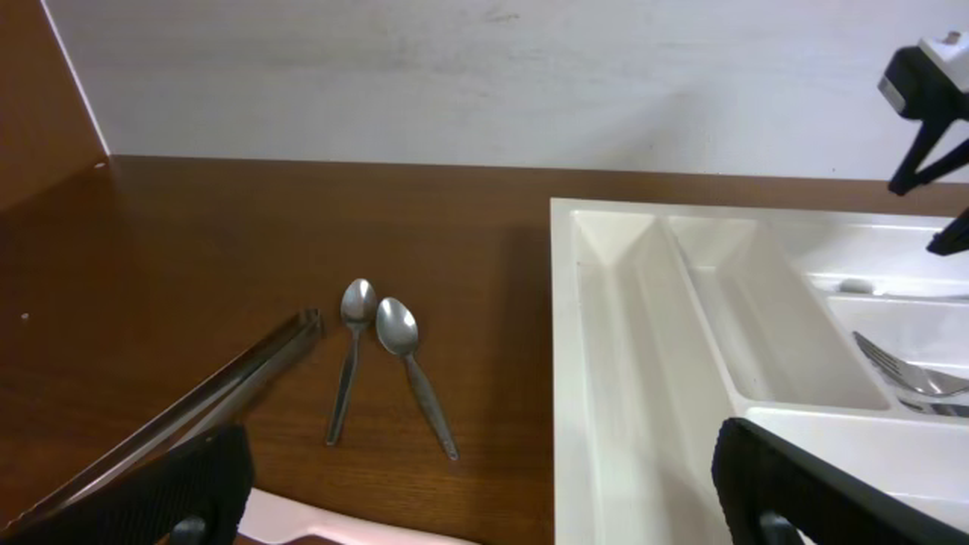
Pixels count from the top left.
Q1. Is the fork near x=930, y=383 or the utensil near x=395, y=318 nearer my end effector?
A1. The utensil.

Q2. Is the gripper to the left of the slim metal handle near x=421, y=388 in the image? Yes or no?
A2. No.

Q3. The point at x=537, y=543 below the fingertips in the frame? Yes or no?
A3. Yes.

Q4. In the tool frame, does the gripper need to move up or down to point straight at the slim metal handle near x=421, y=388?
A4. Down.

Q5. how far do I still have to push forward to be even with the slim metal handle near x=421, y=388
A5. 0.185 m.

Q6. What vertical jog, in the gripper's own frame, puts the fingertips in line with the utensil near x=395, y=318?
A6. Down: 0.109 m.

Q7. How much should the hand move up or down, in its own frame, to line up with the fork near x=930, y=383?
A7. Down: 0.135 m.

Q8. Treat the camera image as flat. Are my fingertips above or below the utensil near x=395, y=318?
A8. Below.

